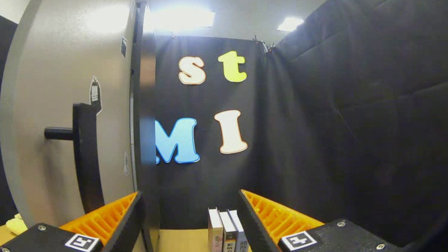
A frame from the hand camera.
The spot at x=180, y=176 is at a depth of 38.9in.
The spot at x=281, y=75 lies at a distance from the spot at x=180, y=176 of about 35.3in.
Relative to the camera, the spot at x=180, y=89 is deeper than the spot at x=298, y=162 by 8.7in.
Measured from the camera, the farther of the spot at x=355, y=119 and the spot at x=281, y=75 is the spot at x=281, y=75.
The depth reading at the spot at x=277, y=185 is 38.8in.
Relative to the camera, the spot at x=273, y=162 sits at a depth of 41.1in.
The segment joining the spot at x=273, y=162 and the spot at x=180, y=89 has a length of 29.3in.
